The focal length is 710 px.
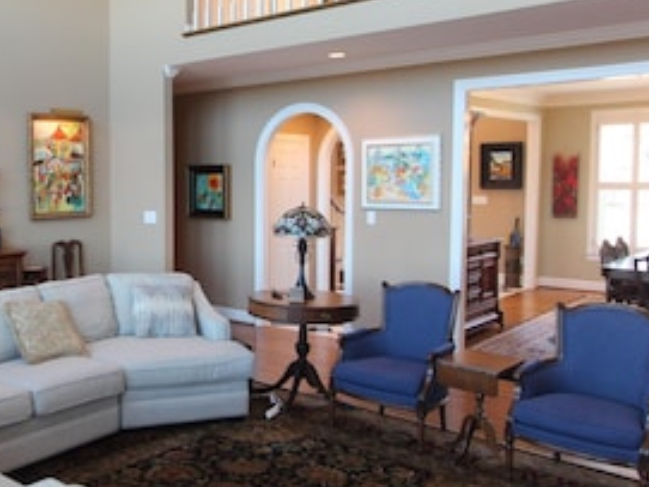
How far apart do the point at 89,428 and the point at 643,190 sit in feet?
28.6

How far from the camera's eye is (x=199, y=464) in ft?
12.5

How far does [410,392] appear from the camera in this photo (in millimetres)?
4227

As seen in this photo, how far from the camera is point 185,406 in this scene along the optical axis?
4349mm

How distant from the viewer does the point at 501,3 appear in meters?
4.62

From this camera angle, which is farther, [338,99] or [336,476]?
[338,99]

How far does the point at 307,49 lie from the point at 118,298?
2.49 m

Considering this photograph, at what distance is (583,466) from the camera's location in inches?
169

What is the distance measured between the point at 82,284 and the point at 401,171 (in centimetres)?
328

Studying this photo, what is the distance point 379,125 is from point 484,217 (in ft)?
12.4

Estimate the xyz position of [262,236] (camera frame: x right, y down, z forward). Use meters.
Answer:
(-0.71, -0.08, 7.69)

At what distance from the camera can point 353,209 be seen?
7051 mm

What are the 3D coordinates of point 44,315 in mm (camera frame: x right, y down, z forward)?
(-1683, 436, 4036)

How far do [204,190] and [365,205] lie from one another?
1994 millimetres

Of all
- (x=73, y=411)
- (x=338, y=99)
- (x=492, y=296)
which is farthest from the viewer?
(x=492, y=296)

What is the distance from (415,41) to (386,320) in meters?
2.17

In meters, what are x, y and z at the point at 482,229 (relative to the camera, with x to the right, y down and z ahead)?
(1.96, -0.20, 10.16)

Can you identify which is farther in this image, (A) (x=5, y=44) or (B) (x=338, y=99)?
(B) (x=338, y=99)

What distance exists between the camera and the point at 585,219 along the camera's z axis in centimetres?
1083

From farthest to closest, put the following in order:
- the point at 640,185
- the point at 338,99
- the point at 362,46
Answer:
the point at 640,185
the point at 338,99
the point at 362,46

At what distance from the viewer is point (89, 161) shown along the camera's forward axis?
6613 millimetres

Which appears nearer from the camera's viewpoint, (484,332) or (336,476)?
(336,476)

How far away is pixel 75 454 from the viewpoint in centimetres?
380
